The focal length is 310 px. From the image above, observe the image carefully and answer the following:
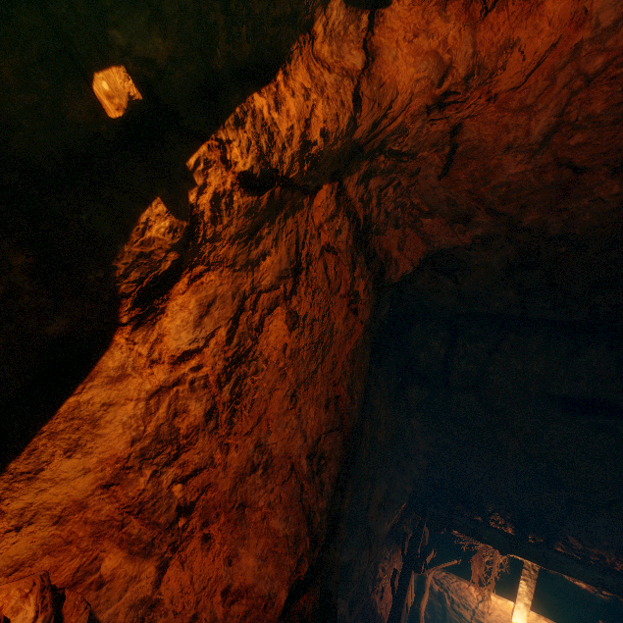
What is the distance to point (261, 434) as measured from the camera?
2.65m

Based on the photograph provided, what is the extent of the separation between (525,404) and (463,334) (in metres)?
1.56

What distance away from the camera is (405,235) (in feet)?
13.7

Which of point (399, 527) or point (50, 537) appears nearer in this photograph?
point (50, 537)

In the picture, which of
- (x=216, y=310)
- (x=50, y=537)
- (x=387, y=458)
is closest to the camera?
(x=50, y=537)

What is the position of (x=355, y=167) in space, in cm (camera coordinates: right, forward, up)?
(45, 320, 147)

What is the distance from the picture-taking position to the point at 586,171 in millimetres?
3053

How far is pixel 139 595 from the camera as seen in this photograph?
1.78m

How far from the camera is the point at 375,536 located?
5751 millimetres

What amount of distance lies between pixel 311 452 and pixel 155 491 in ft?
4.91

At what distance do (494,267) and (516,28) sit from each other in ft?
8.21

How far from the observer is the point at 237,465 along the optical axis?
7.98 ft

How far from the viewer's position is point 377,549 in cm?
573

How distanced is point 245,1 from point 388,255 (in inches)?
114

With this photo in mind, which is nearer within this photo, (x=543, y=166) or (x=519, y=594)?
(x=543, y=166)

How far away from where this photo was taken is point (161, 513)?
76.4 inches

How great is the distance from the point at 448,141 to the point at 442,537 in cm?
921

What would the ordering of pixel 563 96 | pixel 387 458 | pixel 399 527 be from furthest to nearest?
pixel 399 527 > pixel 387 458 > pixel 563 96

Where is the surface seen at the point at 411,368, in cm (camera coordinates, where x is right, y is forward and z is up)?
(201, 633, -115)

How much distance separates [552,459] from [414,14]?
6889 millimetres

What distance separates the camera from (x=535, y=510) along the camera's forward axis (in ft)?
21.0

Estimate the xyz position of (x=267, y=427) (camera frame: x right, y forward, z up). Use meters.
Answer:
(-0.38, 2.71, -1.00)
